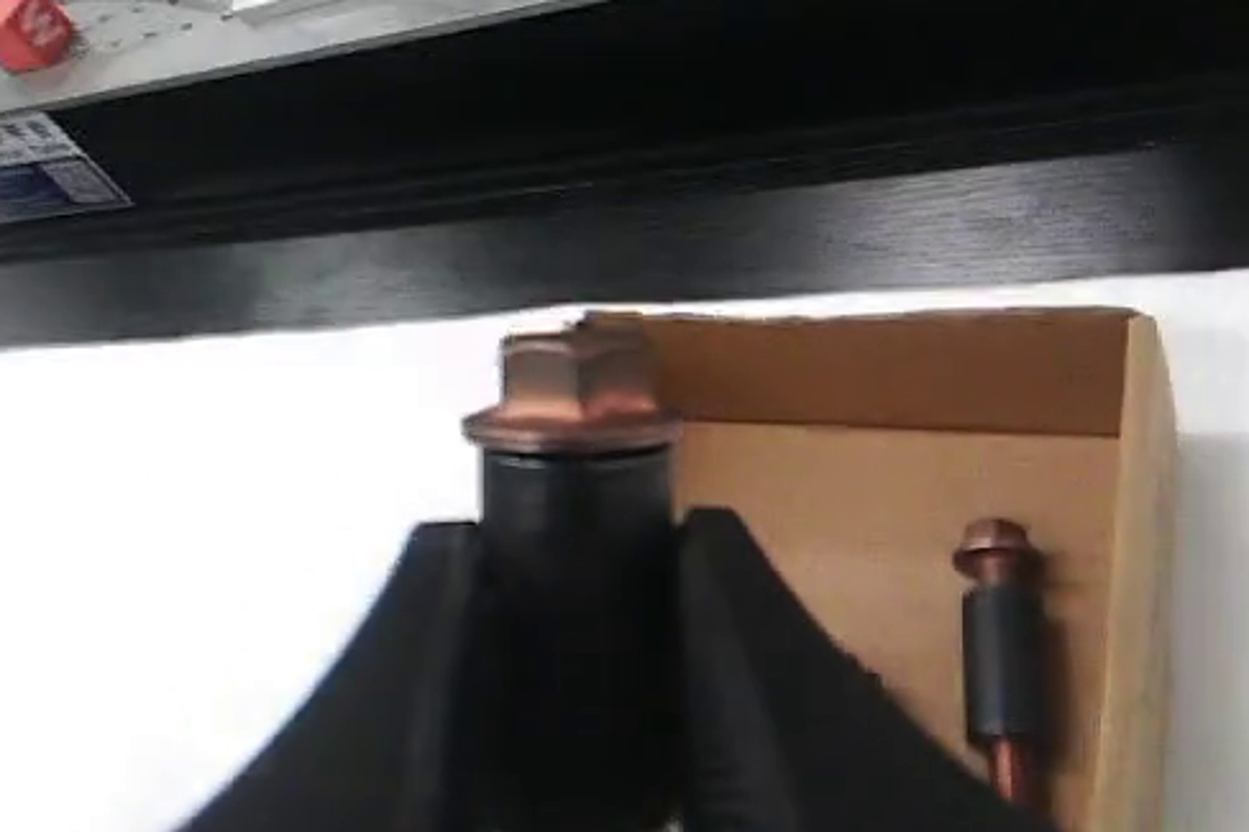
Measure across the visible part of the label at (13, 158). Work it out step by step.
Actual span ≈ 4.2 cm
Edge pixels: (8, 118), (23, 222)
Span in the image = √((23 - 8)² + (222 - 118)²) = 105 px
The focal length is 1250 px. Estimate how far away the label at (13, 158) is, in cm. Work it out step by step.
Distance = focal length × actual span / span in the image = 1250 × 4.2 / 105 = 50.0 cm
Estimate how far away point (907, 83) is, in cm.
38.4
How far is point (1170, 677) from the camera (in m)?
0.24
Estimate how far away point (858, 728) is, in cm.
8.4
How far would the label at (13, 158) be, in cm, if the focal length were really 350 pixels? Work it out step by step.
Distance = focal length × actual span / span in the image = 350 × 4.2 / 105 = 14.0 cm
